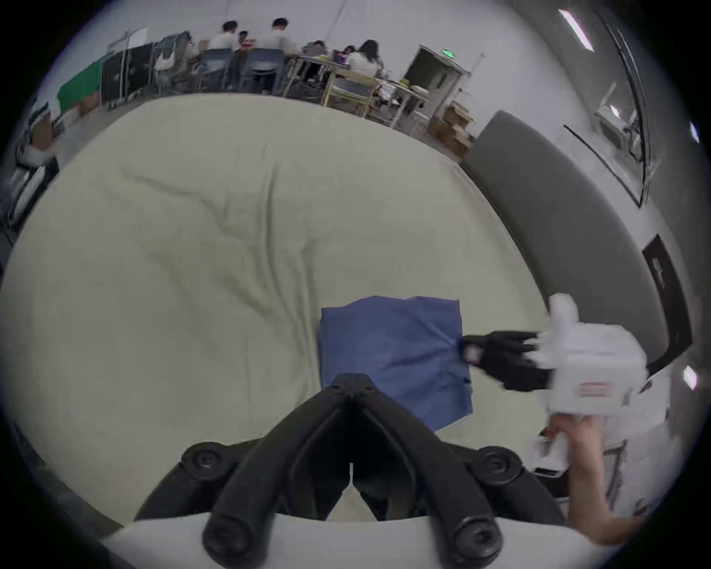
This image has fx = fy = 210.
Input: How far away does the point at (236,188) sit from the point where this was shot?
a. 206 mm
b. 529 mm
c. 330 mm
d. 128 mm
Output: c.
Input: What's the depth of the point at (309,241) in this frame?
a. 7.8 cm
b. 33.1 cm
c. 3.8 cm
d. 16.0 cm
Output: b.
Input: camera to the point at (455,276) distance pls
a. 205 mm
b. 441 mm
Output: b.
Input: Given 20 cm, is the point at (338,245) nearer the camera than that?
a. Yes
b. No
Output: b.
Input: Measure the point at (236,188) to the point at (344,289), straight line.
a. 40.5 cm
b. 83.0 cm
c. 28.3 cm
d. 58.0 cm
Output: c.
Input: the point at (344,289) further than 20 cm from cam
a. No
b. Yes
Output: b.
